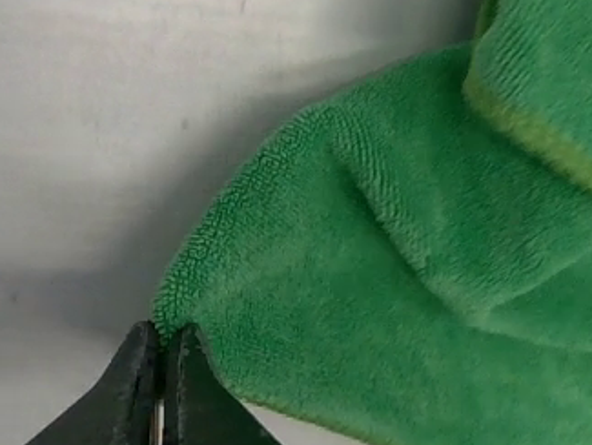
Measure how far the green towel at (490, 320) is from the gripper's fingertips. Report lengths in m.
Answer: 0.087 m
